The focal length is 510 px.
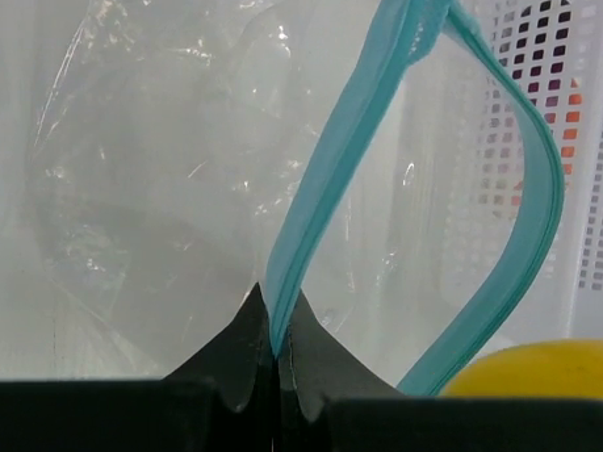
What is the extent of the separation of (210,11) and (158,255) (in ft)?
0.356

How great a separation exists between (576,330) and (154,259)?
432mm

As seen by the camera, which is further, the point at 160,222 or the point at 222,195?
the point at 222,195

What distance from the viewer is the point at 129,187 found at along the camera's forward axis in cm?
20.2

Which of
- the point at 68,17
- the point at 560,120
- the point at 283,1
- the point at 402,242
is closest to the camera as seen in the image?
the point at 68,17

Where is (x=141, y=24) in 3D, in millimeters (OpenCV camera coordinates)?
(-63, -79, 198)

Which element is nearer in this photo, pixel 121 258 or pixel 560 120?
pixel 121 258

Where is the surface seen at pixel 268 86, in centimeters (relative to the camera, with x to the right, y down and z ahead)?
(-1.6, -6.8, 25.0)

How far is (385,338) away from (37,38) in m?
0.278

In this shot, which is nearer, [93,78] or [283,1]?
[93,78]

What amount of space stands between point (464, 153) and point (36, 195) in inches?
12.11

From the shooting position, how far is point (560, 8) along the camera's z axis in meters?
0.323

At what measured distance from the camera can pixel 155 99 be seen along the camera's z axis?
20.6 cm

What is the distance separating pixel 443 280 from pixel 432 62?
160 mm

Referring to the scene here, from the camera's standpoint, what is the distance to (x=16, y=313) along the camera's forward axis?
6.95 inches

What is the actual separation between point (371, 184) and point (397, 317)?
102mm

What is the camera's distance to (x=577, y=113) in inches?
11.97

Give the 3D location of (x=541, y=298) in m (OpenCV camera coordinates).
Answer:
(0.143, 0.043, 0.312)

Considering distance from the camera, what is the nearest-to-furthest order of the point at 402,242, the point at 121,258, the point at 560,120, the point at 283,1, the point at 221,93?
the point at 121,258
the point at 221,93
the point at 283,1
the point at 560,120
the point at 402,242

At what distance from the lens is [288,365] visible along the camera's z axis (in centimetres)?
9.0

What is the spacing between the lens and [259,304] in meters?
0.125

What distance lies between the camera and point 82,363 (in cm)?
19.7

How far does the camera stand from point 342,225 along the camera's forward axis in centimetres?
30.7
